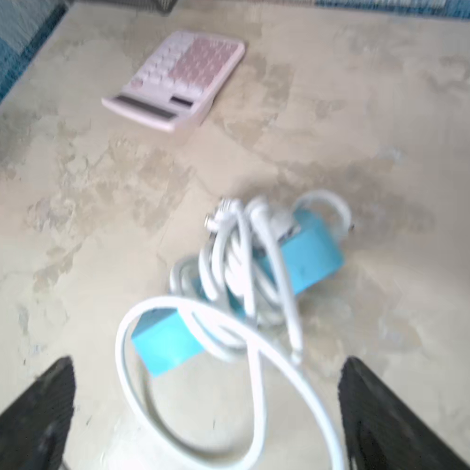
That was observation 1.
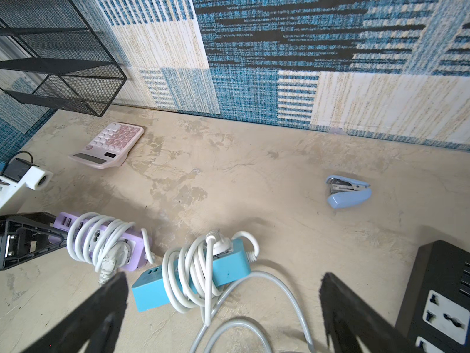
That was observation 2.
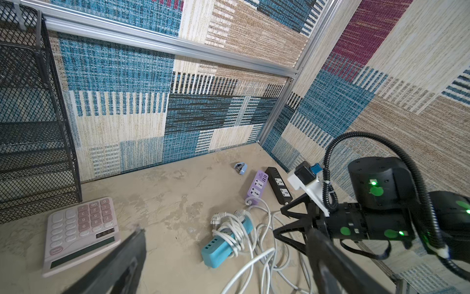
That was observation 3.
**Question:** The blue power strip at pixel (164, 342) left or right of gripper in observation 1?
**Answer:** left

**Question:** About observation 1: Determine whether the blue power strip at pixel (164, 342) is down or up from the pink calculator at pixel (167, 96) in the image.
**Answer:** down

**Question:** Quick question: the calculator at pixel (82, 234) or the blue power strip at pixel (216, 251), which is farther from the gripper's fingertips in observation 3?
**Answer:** the calculator

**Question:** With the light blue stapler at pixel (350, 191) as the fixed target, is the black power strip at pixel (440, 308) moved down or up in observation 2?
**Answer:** up

